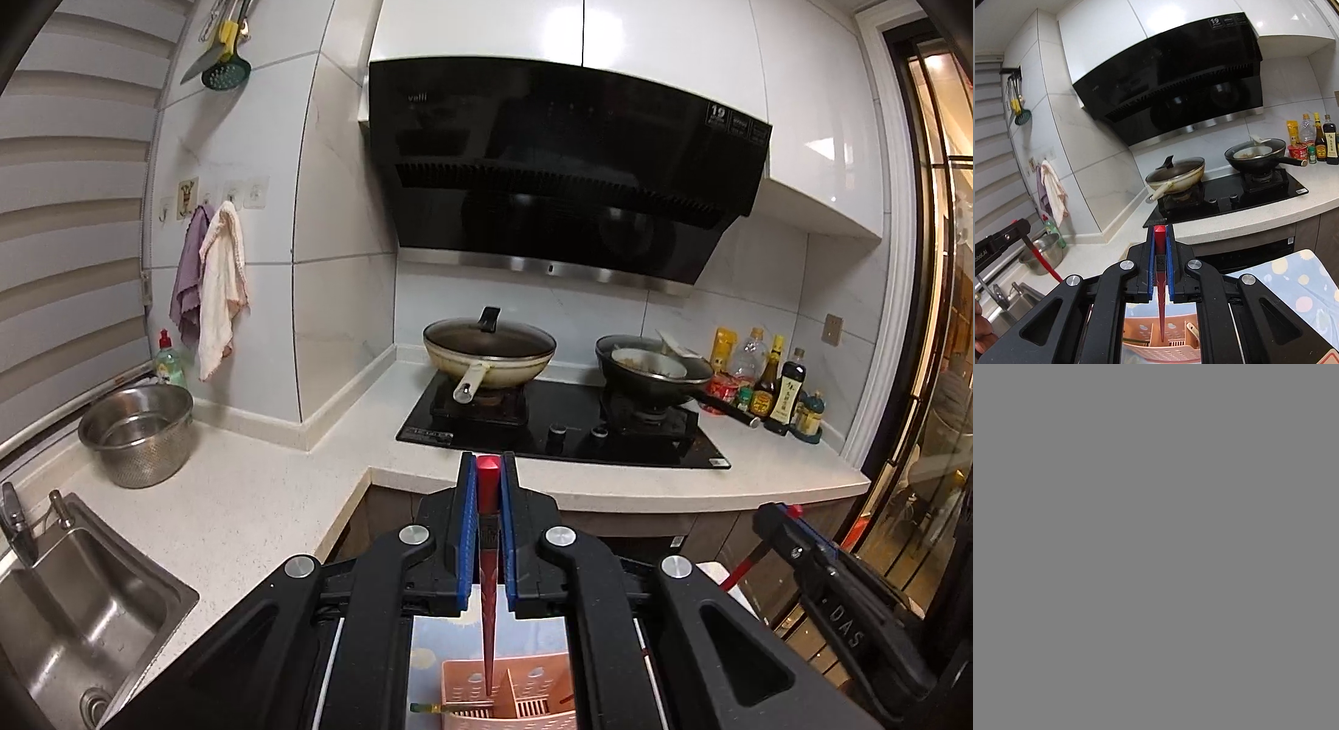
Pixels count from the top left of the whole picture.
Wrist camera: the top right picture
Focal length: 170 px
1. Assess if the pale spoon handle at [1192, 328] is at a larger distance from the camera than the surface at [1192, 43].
no
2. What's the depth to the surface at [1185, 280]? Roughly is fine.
0.07 m
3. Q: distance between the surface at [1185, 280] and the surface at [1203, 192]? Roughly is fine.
0.86 m
